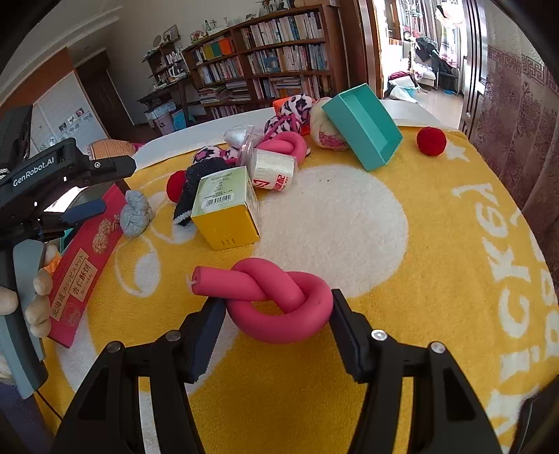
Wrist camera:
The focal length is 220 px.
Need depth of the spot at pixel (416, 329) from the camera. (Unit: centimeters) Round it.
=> The z-distance from the camera to the spot at pixel (416, 329) is 10 centimeters.
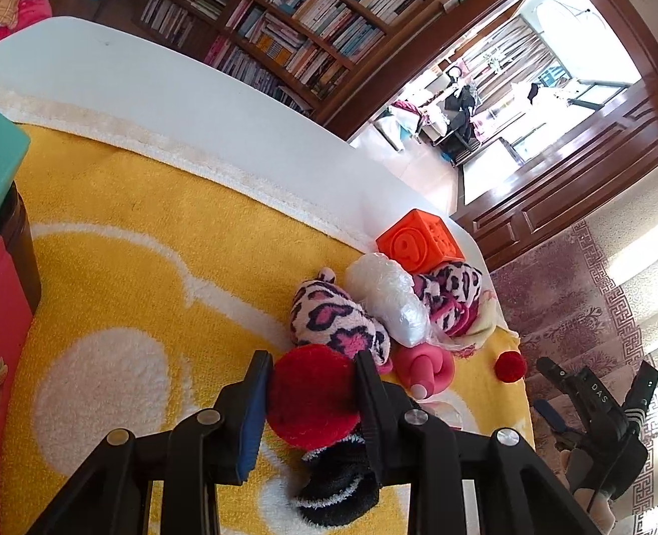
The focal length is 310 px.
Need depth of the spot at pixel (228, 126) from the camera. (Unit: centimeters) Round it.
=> The z-distance from the camera to the spot at pixel (228, 126) is 24 centimeters.
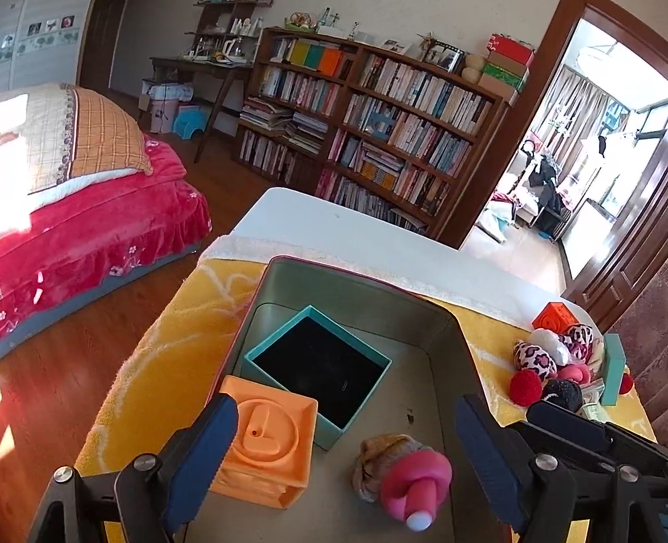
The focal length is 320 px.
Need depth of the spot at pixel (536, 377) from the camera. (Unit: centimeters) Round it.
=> The z-distance from the camera to the spot at pixel (536, 377) is 28 centimeters.
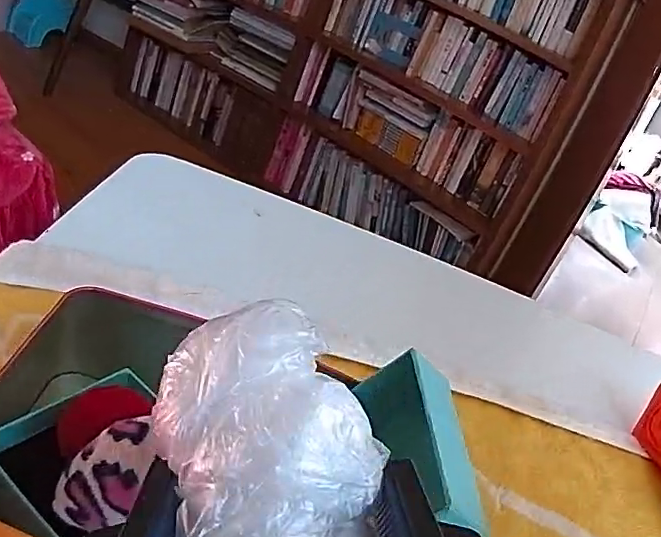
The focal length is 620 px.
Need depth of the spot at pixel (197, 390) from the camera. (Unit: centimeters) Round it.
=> The z-distance from the camera to the spot at pixel (197, 390) is 11 centimeters.
